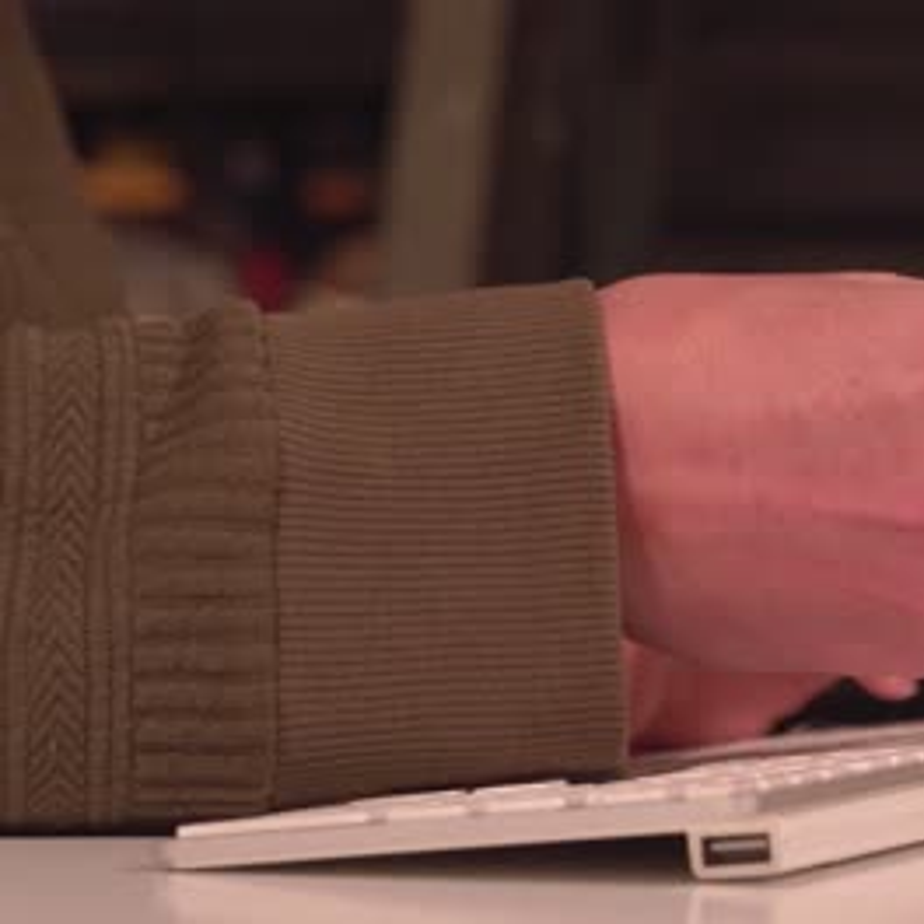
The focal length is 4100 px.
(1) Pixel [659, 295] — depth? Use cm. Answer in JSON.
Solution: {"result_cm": 98.2}
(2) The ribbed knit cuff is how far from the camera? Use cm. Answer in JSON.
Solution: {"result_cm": 96.9}
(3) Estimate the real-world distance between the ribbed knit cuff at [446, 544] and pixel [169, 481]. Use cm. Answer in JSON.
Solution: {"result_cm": 6.6}
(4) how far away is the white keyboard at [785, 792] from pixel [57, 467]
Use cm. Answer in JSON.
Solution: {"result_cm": 21.3}
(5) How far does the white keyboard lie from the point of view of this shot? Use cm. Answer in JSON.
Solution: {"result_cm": 86.5}
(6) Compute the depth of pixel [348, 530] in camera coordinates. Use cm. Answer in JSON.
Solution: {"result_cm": 96.2}
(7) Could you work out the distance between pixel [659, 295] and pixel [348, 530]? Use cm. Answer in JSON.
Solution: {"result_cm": 9.4}
